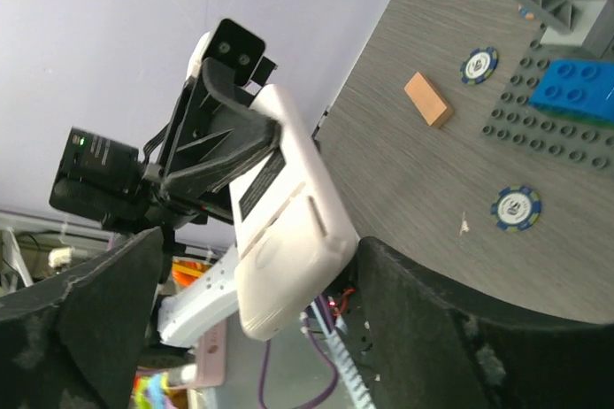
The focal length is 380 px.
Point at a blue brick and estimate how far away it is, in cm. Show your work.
Pixel: (583, 90)
Edge pixels: (580, 115), (592, 60)
Size in the image = sqrt((592 - 580)^2 + (115 - 60)^2) = 56 px
Actual size ≈ 3.6 cm
Depth = focal length * actual size / size in the image = 380 * 3.6 / 56 = 24.4 cm
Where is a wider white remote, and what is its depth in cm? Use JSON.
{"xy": [286, 205], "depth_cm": 15.1}
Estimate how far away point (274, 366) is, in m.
0.589
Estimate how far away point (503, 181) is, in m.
0.339
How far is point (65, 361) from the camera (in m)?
0.079
